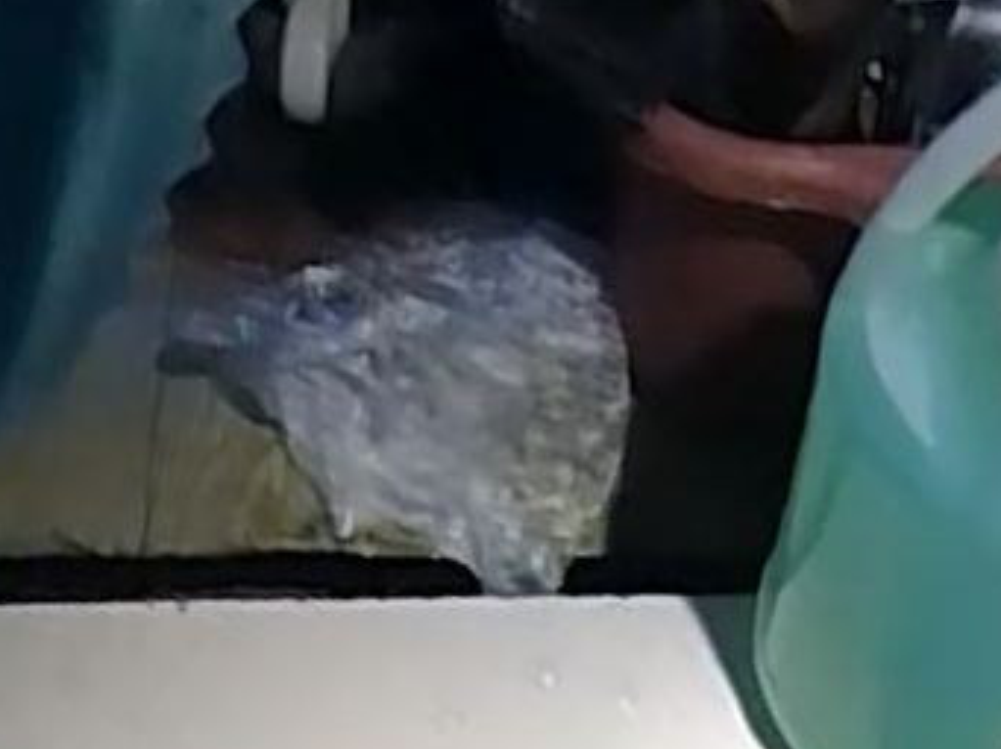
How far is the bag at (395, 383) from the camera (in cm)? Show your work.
Edges: (164, 368), (628, 371)
Actual span ≈ 19.4 cm
Span in pixels = √((628 − 164)² + (371 − 368)²) = 464 px
Focal length ≈ 1880 px
Depth = focal length × actual span ÷ span in pixels = 1880 × 19.4 ÷ 464 = 78.6 cm
